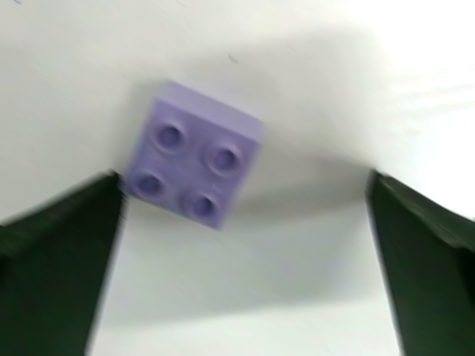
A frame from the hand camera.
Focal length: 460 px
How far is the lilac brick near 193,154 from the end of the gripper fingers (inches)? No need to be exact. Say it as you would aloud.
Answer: one inch
